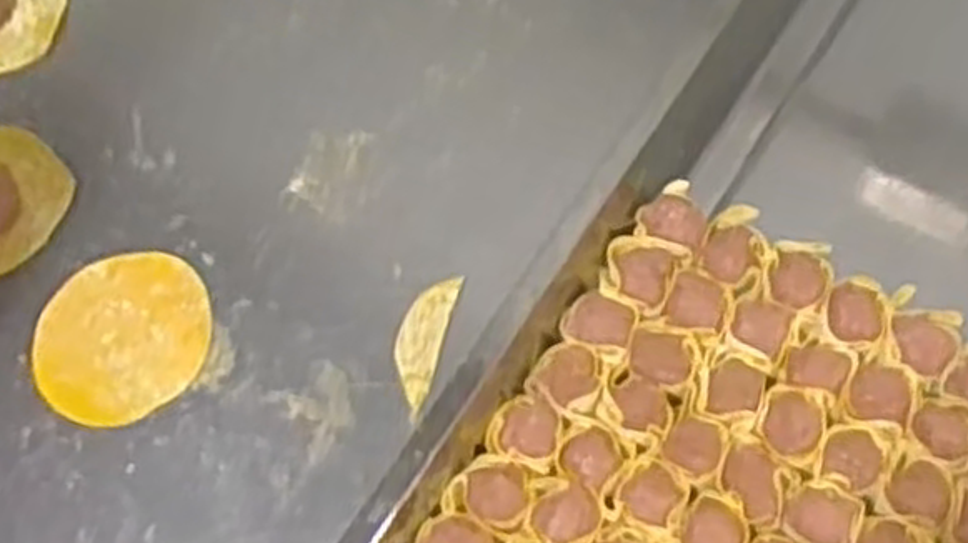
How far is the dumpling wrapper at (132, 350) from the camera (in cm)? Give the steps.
Edge pixels: (29, 343), (213, 343)
Physical size ≈ 8.6 cm
Size in pixels = 213 - 29 = 184 px
Focal length ≈ 1210 px
Distance from the camera = focal length × physical size / size in pixels = 1210 × 8.6 / 184 = 56.6 cm
